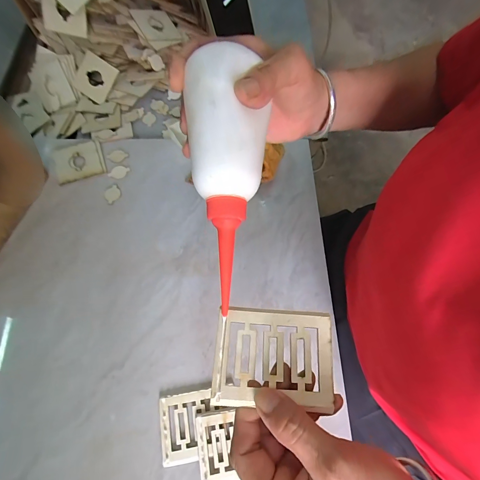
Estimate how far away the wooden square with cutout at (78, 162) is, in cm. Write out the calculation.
Edges: (52, 168), (103, 155)
True size ≈ 7.9 cm
Size in the image = sqrt((103 - 52)^2 + (168 - 155)^2) = 53 px
Focal length ≈ 280 px
Depth = focal length * true size / size in the image = 280 * 7.9 / 53 = 41.7 cm
